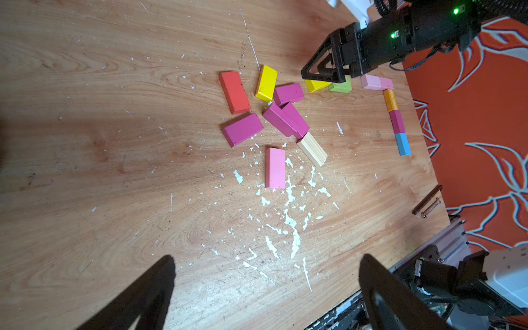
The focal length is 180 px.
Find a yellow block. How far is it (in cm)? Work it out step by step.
Pixel: (268, 73)
Endpoints: (263, 100), (270, 67)
Size in the image = sqrt((270 - 263)**2 + (100 - 67)**2) = 34 px
True size ~ 6.1 cm
Distance from the camera = focal length * true size / size in the image = 180 * 6.1 / 34 = 32.3 cm
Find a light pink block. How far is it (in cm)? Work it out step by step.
Pixel: (275, 155)
Endpoints: (275, 188), (276, 148)
Size in the image = sqrt((276 - 275)**2 + (188 - 148)**2) = 40 px
True size ~ 6.0 cm
Distance from the camera = focal length * true size / size in the image = 180 * 6.0 / 40 = 27.0 cm
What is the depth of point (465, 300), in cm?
33.2
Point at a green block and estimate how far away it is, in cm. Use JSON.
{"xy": [345, 88], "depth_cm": 41.6}
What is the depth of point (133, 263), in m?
0.202
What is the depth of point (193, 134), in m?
0.259
